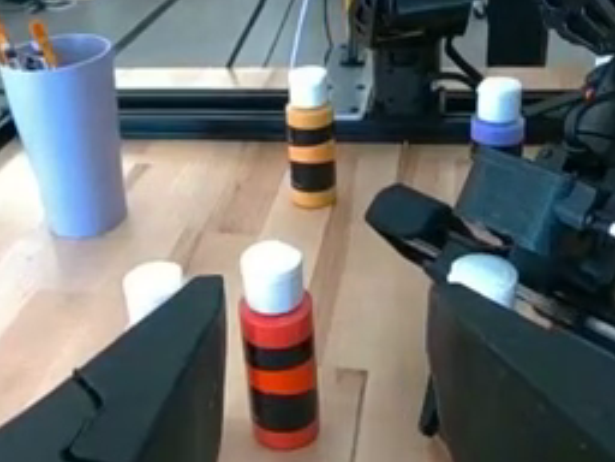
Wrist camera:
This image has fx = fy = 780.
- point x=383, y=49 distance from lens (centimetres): 62.5
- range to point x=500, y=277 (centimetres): 31.7
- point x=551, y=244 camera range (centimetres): 30.7
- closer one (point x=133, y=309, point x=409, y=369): point x=133, y=309
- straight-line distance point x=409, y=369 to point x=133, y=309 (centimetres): 16.2
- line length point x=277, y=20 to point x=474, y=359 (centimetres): 377.0
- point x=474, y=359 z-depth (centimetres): 9.1
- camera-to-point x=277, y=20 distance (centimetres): 371.3
